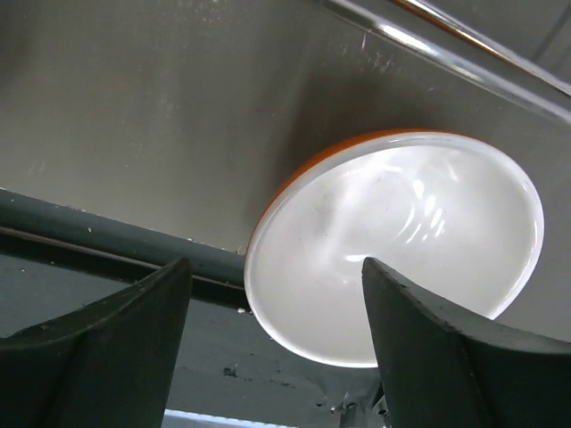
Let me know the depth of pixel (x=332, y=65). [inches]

Maybe 5.8 in.

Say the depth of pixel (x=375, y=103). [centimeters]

Looks like 15.7 cm.

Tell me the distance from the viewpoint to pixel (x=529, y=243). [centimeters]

Around 13.6 cm.

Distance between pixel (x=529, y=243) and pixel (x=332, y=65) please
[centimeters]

Best guess: 10.7 cm.

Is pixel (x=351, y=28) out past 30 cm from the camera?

no

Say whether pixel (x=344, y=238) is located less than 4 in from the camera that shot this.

no

